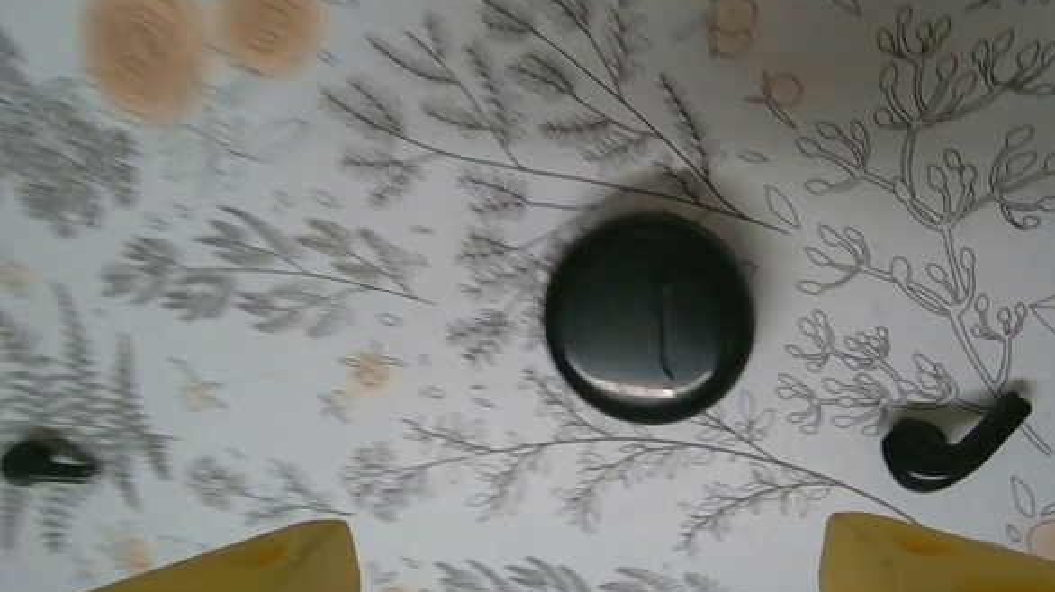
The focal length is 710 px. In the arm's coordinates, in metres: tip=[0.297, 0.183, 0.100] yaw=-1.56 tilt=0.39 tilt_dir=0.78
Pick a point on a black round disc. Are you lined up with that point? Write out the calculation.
Black round disc: pixel (649, 321)
Spot straight below the gripper: (667, 393)
Error right in the image: about -0.004 m
Error up in the image: about 0.016 m
Image right, in the arm's axes = (cos(yaw), sin(yaw)) = (cos(-1.56), sin(-1.56)) = (0.011, -1.000)
Image up, in the arm's axes = (-sin(yaw), cos(yaw)) = (1.000, 0.011)
Move = error right * image right + error up * image up = -0.004 * (0.011, -1.000) + 0.016 * (1.000, 0.011) = (0.016, 0.004) m
Target = tip + move = (0.297, 0.183) + (0.016, 0.004) = (0.313, 0.187) m
Length of the move = sqrt(0.016^2 + 0.004^2) = 0.016 m
Lined up (within 0.02 m)? 0.016 < 0.02, so yes
